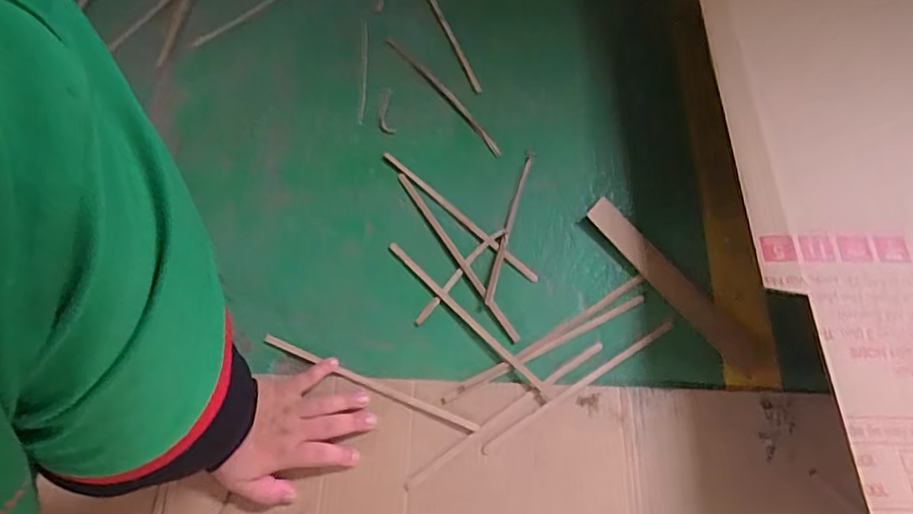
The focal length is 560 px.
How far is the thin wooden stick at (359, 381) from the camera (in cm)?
56.5
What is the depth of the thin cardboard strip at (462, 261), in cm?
61.8
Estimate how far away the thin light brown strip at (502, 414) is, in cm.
54.9
